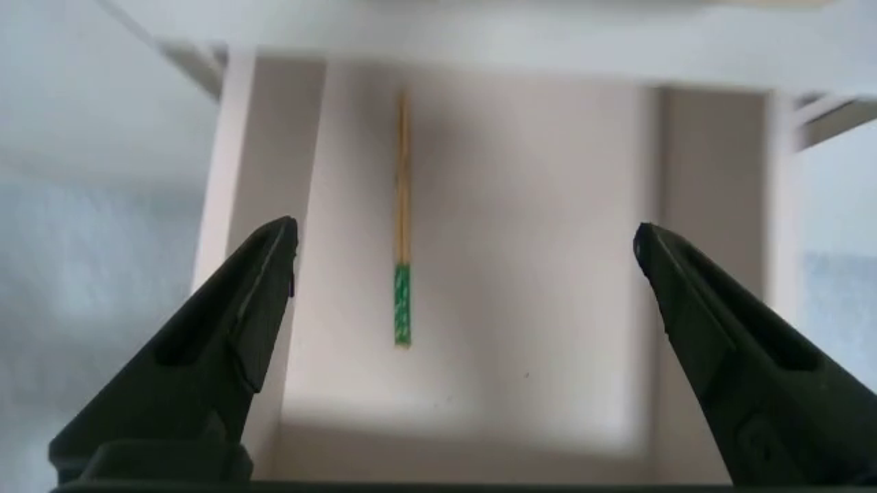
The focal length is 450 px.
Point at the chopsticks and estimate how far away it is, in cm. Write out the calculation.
Location: (402, 218)
Edges: (402, 91), (402, 345)
Size in the image = 345 - 91 = 254 px
Physical size ≈ 24.4 cm
Depth = focal length * physical size / size in the image = 450 * 24.4 / 254 = 43.2 cm
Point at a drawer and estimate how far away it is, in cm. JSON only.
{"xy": [550, 274], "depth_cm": 42.0}
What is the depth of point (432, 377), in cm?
41.4
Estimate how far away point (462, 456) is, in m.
0.399
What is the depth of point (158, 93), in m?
0.305
